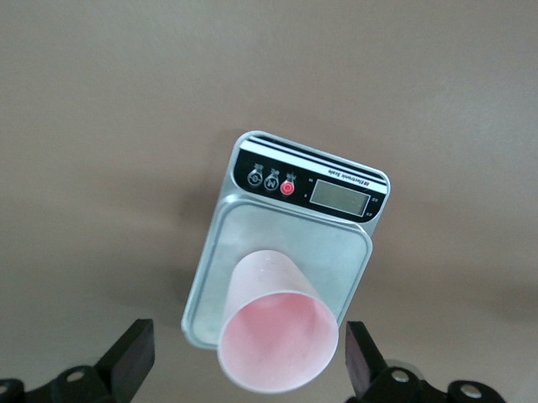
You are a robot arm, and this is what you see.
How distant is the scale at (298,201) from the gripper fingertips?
145 millimeters
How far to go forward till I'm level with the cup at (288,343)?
66 millimeters
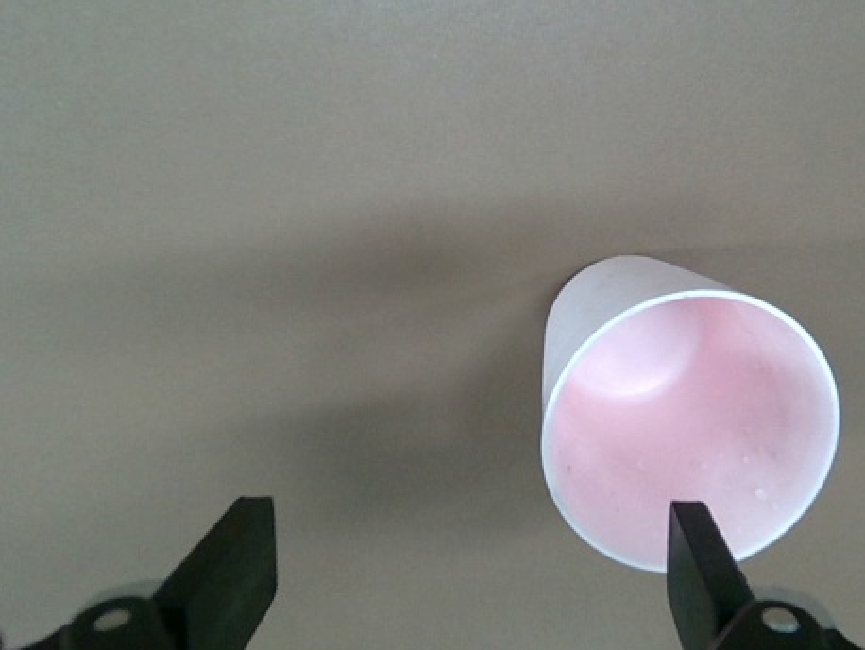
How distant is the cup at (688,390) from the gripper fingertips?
104 millimeters
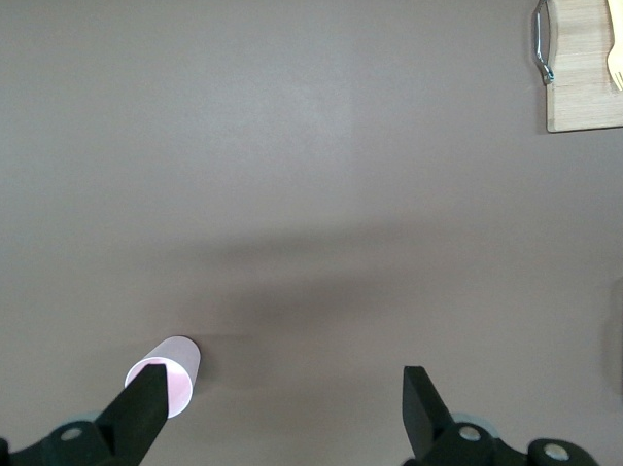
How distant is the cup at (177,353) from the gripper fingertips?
352 millimeters
